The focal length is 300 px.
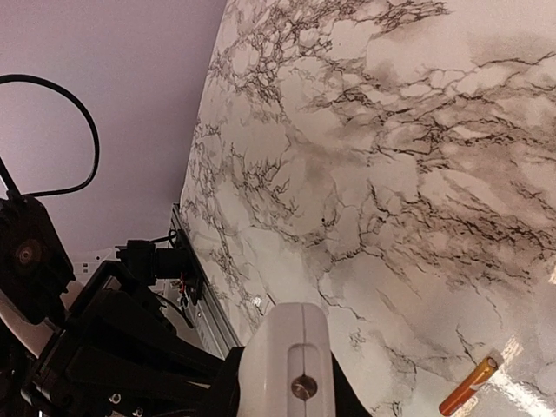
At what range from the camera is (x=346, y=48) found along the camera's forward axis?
0.750ft

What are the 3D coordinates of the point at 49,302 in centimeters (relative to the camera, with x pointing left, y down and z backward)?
(9.1, 4.0, -9.5)

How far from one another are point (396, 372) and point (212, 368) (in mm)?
124

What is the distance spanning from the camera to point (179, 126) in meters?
0.661

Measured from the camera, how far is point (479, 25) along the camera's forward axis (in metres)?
0.125

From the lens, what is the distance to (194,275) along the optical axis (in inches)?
20.81

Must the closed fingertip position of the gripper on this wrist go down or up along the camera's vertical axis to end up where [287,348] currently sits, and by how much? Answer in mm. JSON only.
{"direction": "up", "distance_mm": 22}

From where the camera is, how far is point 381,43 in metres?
0.194

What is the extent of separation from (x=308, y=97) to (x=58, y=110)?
57.5 cm

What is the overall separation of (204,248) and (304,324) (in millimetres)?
466

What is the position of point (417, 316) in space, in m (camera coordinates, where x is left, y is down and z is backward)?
(-0.089, 0.067, -0.159)

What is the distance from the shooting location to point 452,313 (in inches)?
5.47

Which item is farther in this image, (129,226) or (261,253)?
(129,226)

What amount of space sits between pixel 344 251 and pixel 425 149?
0.097m

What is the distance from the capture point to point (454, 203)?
14.5 centimetres

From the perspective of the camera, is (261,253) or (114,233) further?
(114,233)

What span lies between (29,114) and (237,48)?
0.484 m

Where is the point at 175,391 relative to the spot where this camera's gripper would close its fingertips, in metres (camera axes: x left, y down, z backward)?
(0.042, 0.026, -0.011)

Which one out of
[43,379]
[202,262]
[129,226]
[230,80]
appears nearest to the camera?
[43,379]

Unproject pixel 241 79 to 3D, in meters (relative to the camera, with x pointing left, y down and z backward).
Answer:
(0.044, -0.191, -0.423)

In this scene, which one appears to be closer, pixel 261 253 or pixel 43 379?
pixel 43 379

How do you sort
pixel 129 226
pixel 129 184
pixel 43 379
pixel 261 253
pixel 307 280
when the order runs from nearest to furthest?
pixel 43 379 < pixel 307 280 < pixel 261 253 < pixel 129 184 < pixel 129 226

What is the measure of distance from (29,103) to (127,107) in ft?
0.778

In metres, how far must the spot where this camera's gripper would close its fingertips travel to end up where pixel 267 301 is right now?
0.227

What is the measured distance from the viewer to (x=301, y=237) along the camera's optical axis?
271mm

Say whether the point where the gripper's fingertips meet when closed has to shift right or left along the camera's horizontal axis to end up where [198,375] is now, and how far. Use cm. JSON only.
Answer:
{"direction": "left", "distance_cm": 3.6}

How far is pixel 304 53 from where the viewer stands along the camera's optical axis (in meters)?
0.284
